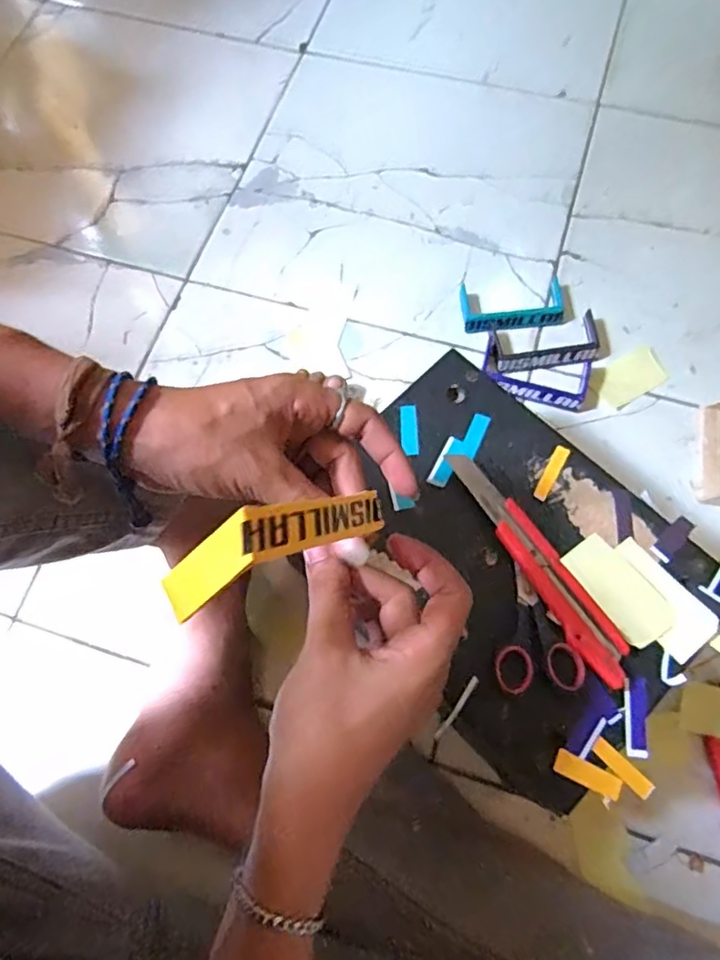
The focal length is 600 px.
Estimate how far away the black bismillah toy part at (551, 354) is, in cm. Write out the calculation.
Opposite edges: (484, 362), (598, 333)
Real size ≈ 12.4 cm
Size in pixels = sqrt((598 - 484)^2 + (362 - 333)^2) = 118 px
Depth = focal length * real size / size in pixels = 600 * 12.4 / 118 = 63.1 cm
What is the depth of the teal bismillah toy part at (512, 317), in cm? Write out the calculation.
Opposite edges: (461, 310), (564, 300)
Real size ≈ 11.3 cm
Size in pixels = sqrt((564 - 461)^2 + (310 - 300)^2) = 103 px
Depth = focal length * real size / size in pixels = 600 * 11.3 / 103 = 65.8 cm
